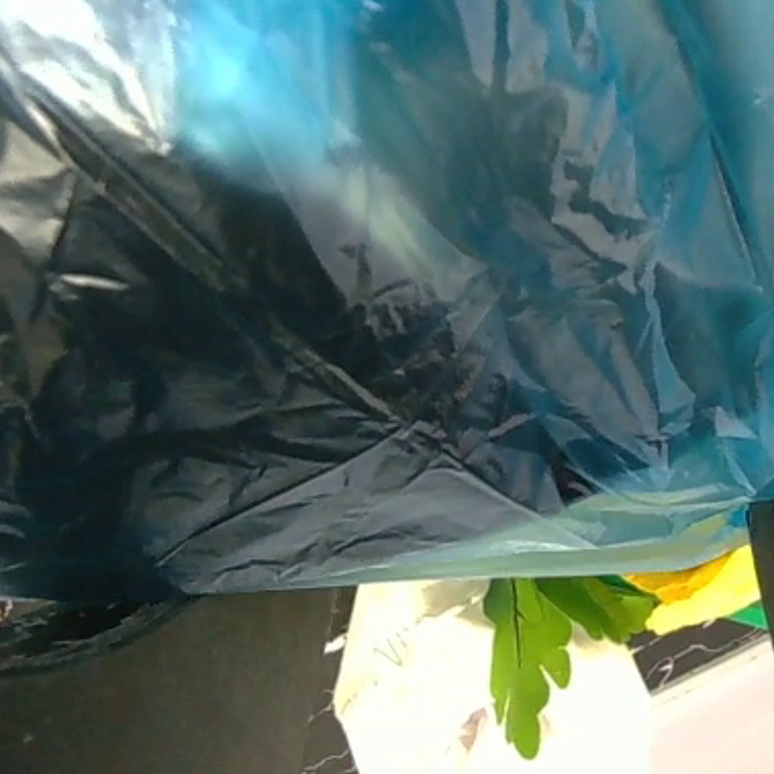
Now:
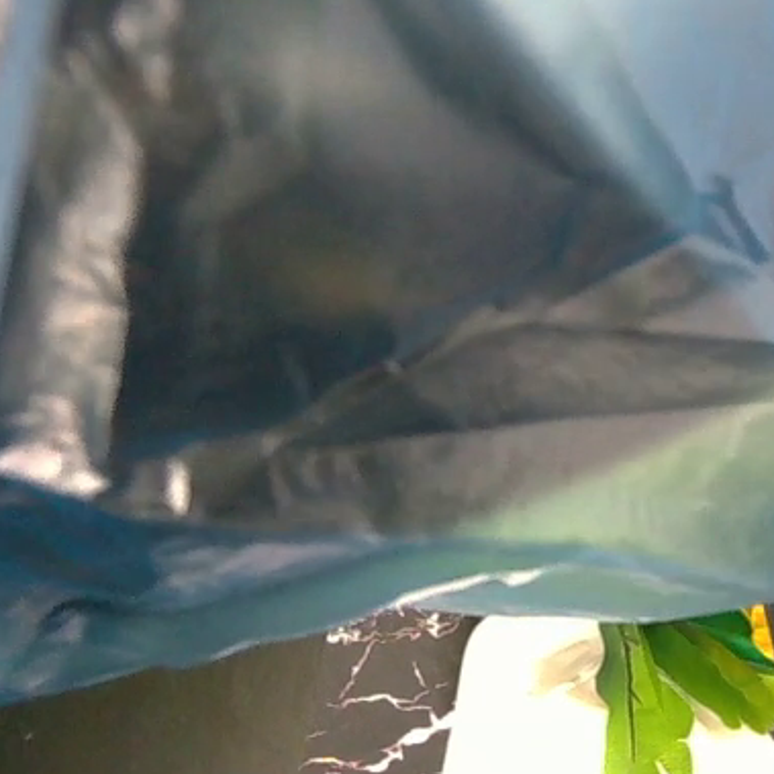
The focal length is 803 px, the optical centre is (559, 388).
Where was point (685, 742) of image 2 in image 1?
[564, 648]
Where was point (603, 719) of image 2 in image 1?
[490, 636]
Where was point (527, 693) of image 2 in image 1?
[423, 615]
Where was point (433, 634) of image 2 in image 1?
hidden
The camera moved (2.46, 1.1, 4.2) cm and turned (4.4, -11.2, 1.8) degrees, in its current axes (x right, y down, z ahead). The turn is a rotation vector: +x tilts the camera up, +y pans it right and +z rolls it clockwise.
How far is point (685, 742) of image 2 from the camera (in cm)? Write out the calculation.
Same point in image 1: (564, 648)
Lens distortion: small
With the camera's turn undone = (564, 648) rotated by (-4.4, 11.2, -1.8) degrees = (735, 722)
Parallax in x = 735 - 685 = 50 px
Pixels from centre = 735 - 559 = 176 px
Depth = (focal length * move right - pixels from centre * move ahead) / parallax = (803 * 2.46 - 176 * 4.2) / 50 = (1975.38 - 739.2) / 50 = 1236.18 / 50 = 24.7 cm
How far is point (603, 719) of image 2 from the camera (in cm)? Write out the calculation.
Same point in image 1: (490, 636)
Lens distortion: small
With the camera's turn undone = (490, 636) rotated by (-4.4, 11.2, -1.8) degrees = (657, 706)
Parallax in x = 657 - 603 = 54 px
Pixels from centre = 657 - 559 = 98 px
Depth = (focal length * move right - pixels from centre * move ahead) / parallax = (803 * 2.46 - 98 * 4.2) / 54 = (1975.38 - 411.6) / 54 = 1563.78 / 54 = 29.0 cm
